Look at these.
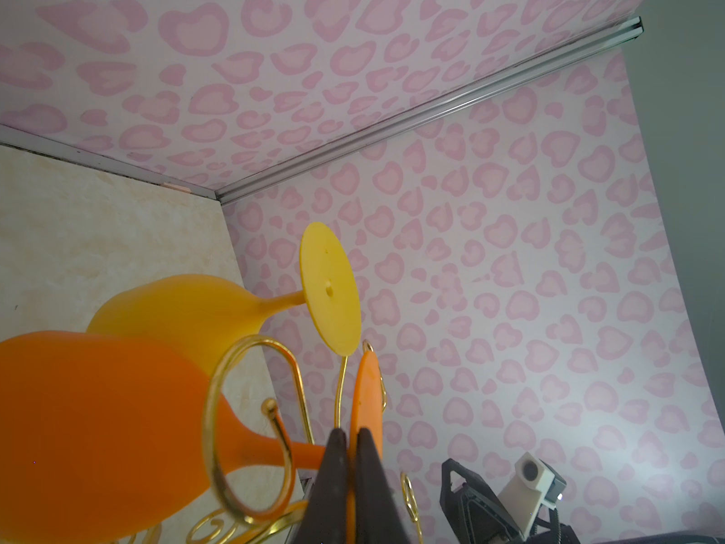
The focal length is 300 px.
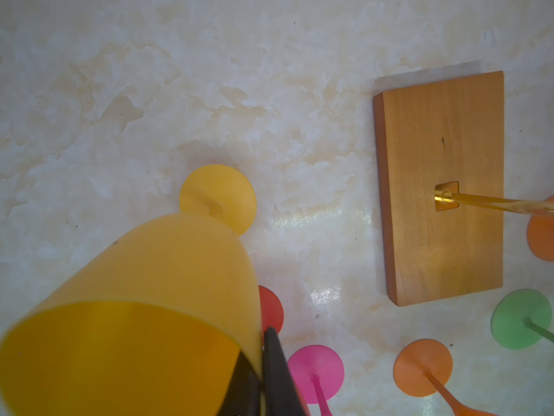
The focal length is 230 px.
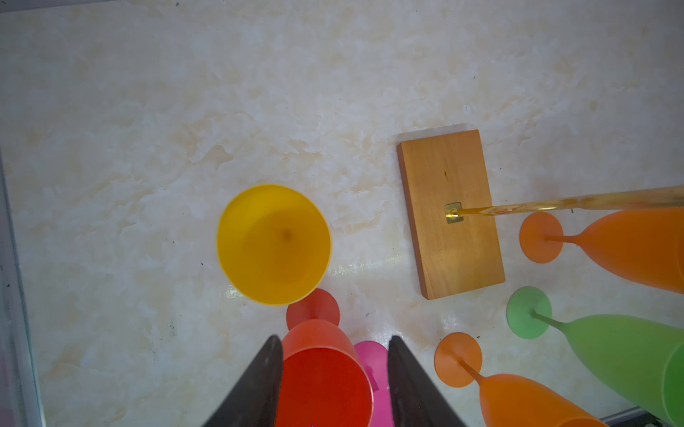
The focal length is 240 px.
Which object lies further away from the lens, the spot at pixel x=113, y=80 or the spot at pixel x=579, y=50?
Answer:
The spot at pixel x=579, y=50
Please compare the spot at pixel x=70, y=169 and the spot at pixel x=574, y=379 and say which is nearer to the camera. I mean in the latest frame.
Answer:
The spot at pixel x=70, y=169
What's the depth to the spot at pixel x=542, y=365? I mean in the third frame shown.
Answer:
370 millimetres
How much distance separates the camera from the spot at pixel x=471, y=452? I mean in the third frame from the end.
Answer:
759 millimetres
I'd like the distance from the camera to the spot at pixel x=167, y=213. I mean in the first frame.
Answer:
538 millimetres
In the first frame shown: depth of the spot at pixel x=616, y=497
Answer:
722 millimetres
